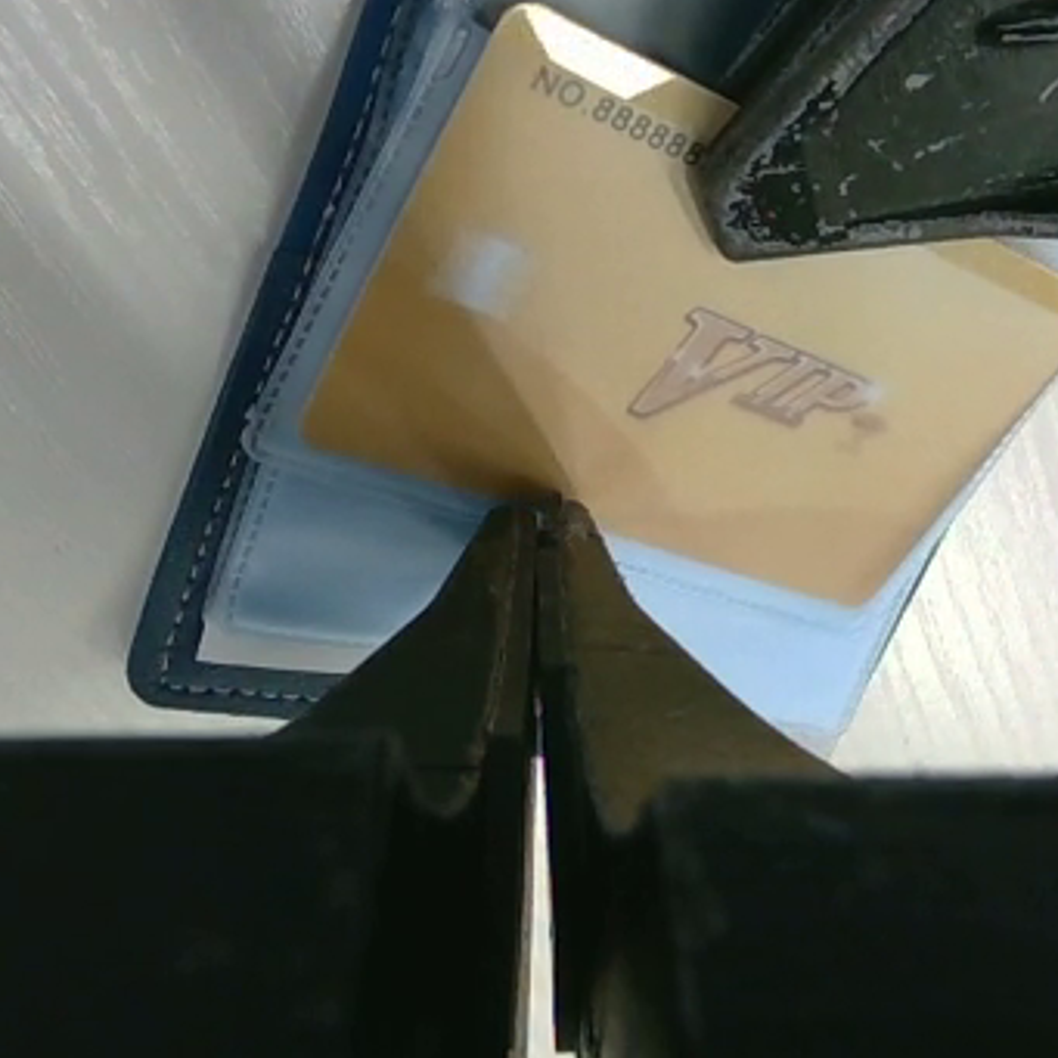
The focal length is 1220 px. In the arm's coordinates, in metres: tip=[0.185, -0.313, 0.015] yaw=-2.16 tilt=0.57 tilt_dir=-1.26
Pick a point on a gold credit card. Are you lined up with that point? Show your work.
Gold credit card: at (758, 420)
Going straight down, the gripper lands at: (525, 514)
Offset right in the picture ~ 0.026 m
Offset up in the picture ~ 0.013 m
Picture right, in the arm's axes = (cos(yaw), sin(yaw)) = (cos(-2.16), sin(-2.16)) = (-0.556, -0.831)
Picture up, in the arm's axes = (-sin(yaw), cos(yaw)) = (0.831, -0.556)
Move = offset right * picture right + offset up * picture up = 0.026 * (-0.556, -0.831) + 0.013 * (0.831, -0.556) = (-0.004, -0.029) m
Goal = tip + move = (0.185, -0.313) + (-0.004, -0.029) = (0.181, -0.342) m
Distance to move = sqrt((-0.004)**2 + (-0.029)**2) = 0.029 m
Lined up (within 0.02 m)? 0.029 >= 0.02, so no
